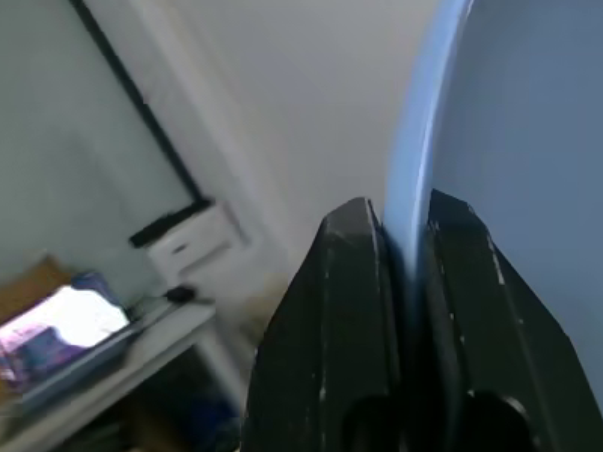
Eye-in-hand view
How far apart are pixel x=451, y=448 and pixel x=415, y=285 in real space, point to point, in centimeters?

As the crow flies, pixel x=451, y=448 to pixel x=415, y=285 is 2.0 centimeters.

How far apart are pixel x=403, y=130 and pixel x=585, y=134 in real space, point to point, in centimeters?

As the crow flies, pixel x=403, y=130 to pixel x=585, y=134 is 7.2 centimeters.

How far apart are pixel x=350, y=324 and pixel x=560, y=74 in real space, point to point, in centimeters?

As the crow flies, pixel x=350, y=324 to pixel x=560, y=74 is 9.1 centimeters.

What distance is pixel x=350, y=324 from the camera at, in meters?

Pixel x=350, y=324 sits 0.066 meters from the camera.

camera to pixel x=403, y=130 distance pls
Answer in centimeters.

The distance between the lens and pixel x=403, y=130 is 8.2 centimeters.

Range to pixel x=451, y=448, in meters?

In camera coordinates, pixel x=451, y=448 has a depth of 0.064 meters.

